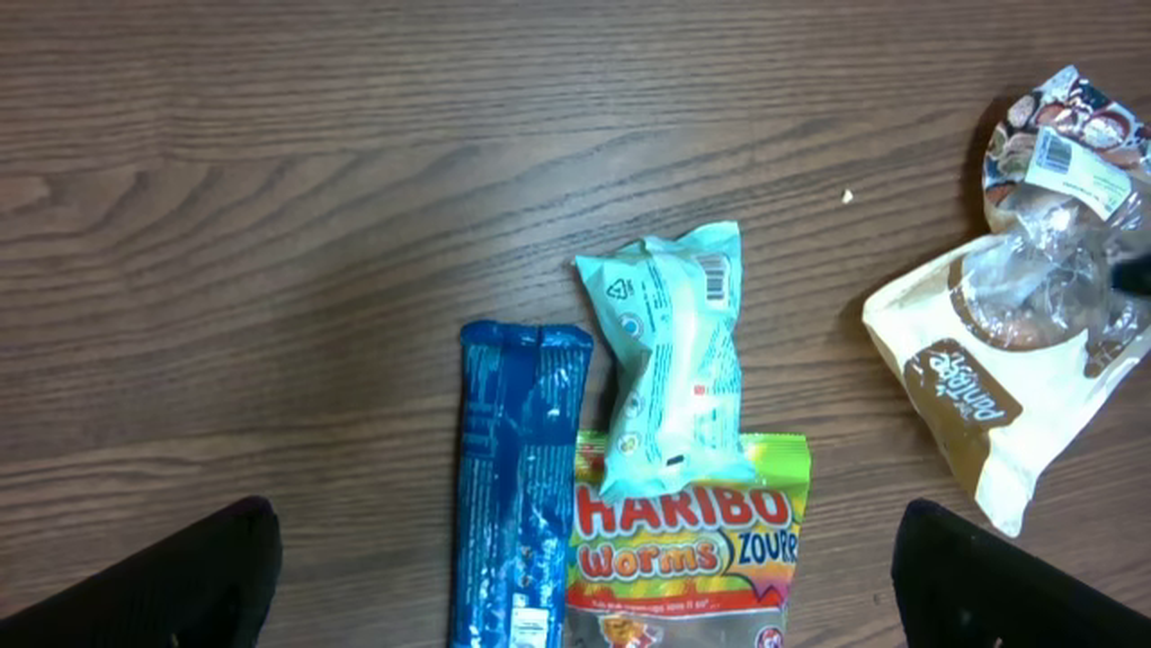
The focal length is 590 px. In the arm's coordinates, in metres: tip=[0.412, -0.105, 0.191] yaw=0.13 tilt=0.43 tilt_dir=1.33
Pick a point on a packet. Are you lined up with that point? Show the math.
Packet: at (680, 558)
Going straight down, the gripper lands at: (512, 376)
Gap right in the image ≈ 0.075 m
Gap up in the image ≈ -0.082 m
Image right, in the arm's axes = (cos(yaw), sin(yaw)) = (cos(0.13), sin(0.13)) = (0.992, 0.130)
Image up, in the arm's axes = (-sin(yaw), cos(yaw)) = (-0.130, 0.992)
Move = gap right × image right + gap up × image up = 0.075 × (0.992, 0.130) + (-0.082) × (-0.130, 0.992) = (0.085, -0.072) m
Target = tip + move = (0.412, -0.105) + (0.085, -0.072) = (0.497, -0.177) m
Length of the move = √(0.085² + (-0.072)²) = 0.111 m
Lined up (within 0.02 m)? 0.111 ≥ 0.02, so no
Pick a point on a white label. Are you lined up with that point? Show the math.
White label: at (1069, 170)
Going straight down, the gripper lands at: (512, 376)
Gap right in the image ≈ 0.281 m
Gap up in the image ≈ 0.103 m
Image right, in the arm's axes = (cos(yaw), sin(yaw)) = (cos(0.13), sin(0.13)) = (0.992, 0.130)
Image up, in the arm's axes = (-sin(yaw), cos(yaw)) = (-0.130, 0.992)
Move = gap right × image right + gap up × image up = 0.281 × (0.992, 0.130) + 0.103 × (-0.130, 0.992) = (0.265, 0.139) m
Target = tip + move = (0.412, -0.105) + (0.265, 0.139) = (0.677, 0.034) m
Length of the move = √(0.265² + 0.139²) = 0.299 m
Lined up (within 0.02 m)? 0.299 ≥ 0.02, so no
